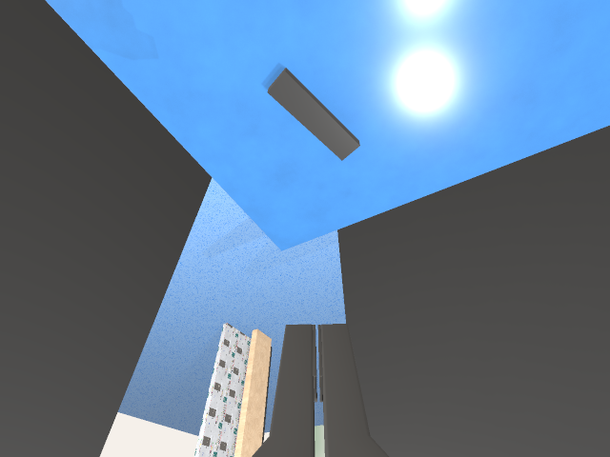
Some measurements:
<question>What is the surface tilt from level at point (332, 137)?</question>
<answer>About 0 deg</answer>
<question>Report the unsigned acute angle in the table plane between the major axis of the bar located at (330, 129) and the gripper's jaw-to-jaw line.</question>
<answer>About 46 deg</answer>
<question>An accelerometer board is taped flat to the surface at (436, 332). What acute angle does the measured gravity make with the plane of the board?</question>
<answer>About 0 deg</answer>
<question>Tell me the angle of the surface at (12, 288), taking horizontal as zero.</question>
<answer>About 90 deg</answer>
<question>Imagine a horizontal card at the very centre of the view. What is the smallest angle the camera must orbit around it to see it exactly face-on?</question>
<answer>About 44 deg</answer>
